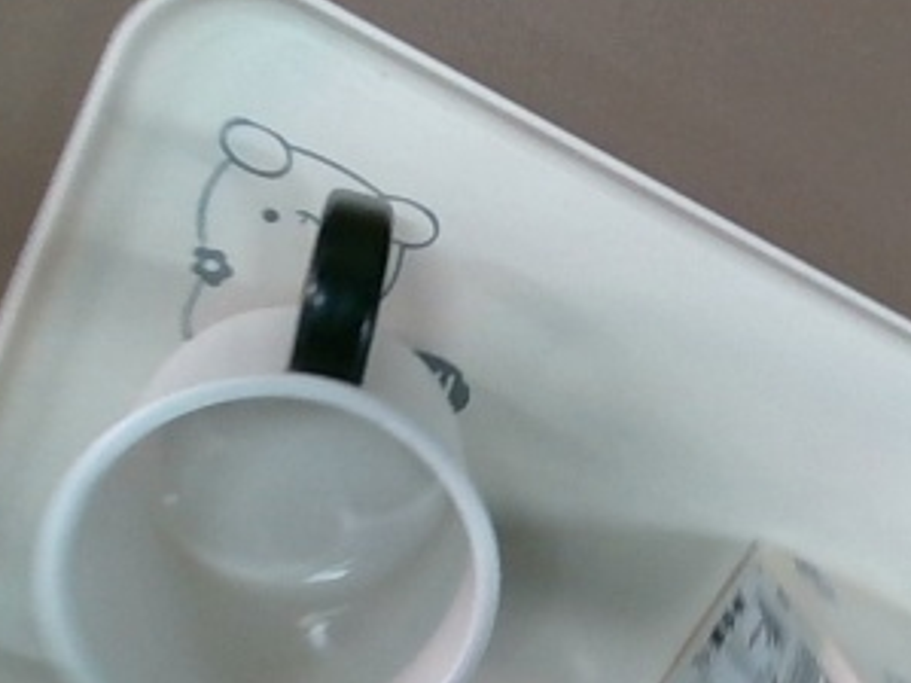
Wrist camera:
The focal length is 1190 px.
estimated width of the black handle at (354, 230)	1.7 cm
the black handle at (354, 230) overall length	4.3 cm
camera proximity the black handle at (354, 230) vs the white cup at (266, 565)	the black handle
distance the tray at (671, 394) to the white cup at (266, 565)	12.9 cm
